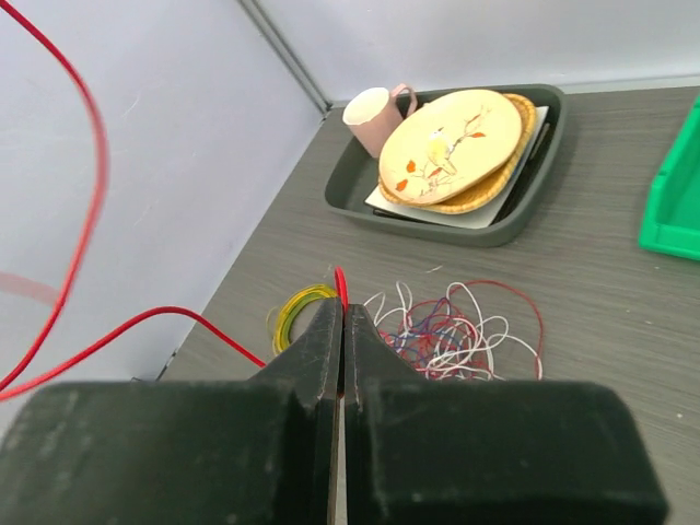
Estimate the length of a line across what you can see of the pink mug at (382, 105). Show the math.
Actual size: about 10.8 cm
Edges: (357, 138), (399, 85)
Apparent size = sqrt((399 - 357)^2 + (138 - 85)^2) = 68 px
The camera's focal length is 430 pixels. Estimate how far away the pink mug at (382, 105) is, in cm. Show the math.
Depth = focal length * actual size / apparent size = 430 * 10.8 / 68 = 68.3 cm
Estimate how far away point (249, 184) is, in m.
0.917
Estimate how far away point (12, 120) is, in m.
0.615
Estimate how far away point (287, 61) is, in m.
0.911
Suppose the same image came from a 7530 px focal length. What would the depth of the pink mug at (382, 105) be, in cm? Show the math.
Depth = focal length * actual size / apparent size = 7530 * 10.8 / 68 = 1195.9 cm
